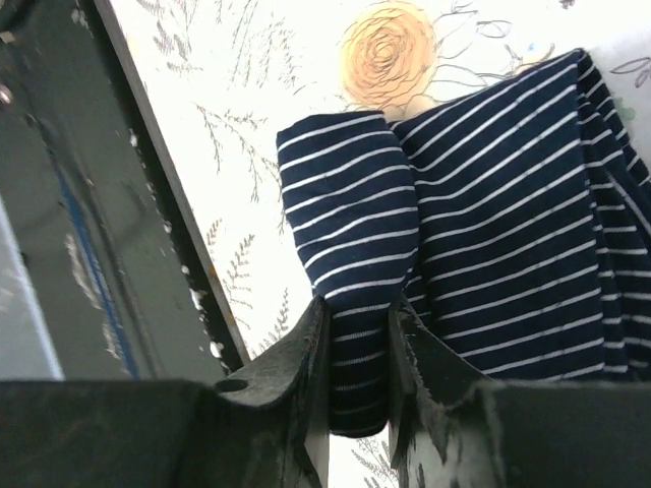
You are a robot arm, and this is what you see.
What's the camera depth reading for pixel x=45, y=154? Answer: About 26.3 cm
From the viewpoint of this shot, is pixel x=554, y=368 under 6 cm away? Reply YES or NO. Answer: NO
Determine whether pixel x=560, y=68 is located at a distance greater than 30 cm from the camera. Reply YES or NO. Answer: NO
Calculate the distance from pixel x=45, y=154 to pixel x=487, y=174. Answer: About 24.9 cm
